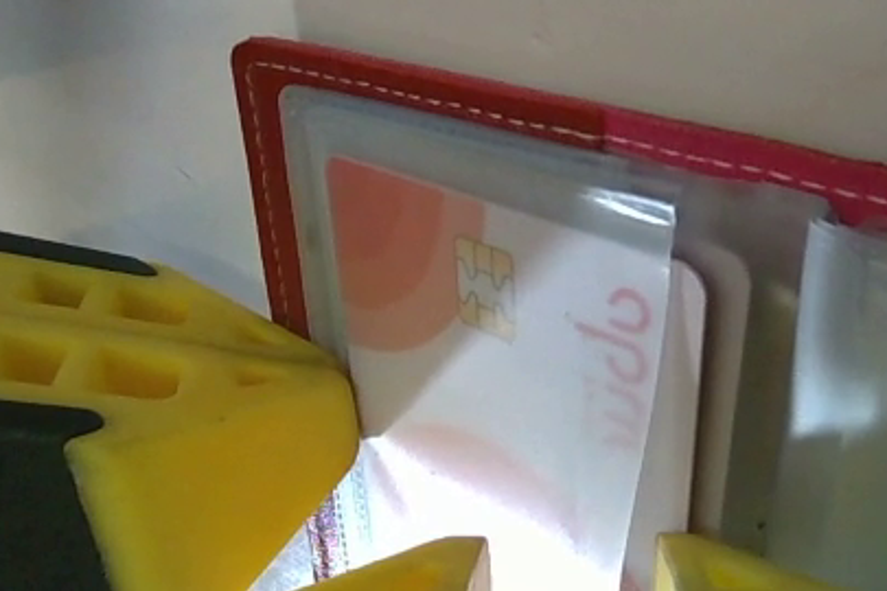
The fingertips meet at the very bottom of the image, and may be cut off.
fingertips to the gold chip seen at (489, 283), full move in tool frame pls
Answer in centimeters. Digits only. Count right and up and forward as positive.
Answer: [-1.0, 2.7, 1.9]
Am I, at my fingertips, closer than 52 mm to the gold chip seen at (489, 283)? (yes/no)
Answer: yes
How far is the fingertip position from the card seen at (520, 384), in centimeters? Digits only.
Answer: 2.3
